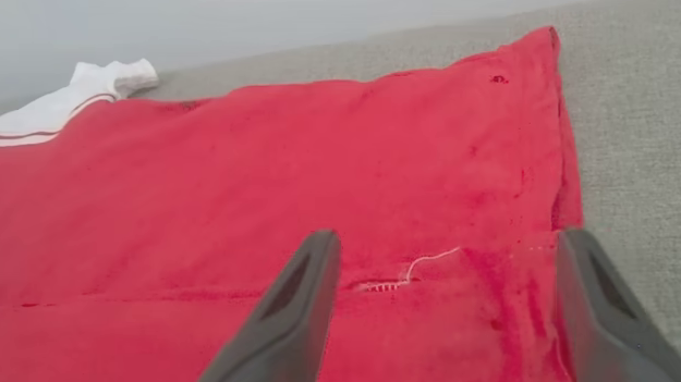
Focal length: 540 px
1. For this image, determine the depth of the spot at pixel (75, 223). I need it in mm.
307 mm
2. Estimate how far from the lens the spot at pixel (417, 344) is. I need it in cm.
18.4 cm
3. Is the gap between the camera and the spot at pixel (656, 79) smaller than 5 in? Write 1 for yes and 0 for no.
0
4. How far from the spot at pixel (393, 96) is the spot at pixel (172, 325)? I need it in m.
0.150 m
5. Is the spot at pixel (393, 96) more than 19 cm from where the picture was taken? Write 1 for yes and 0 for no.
1
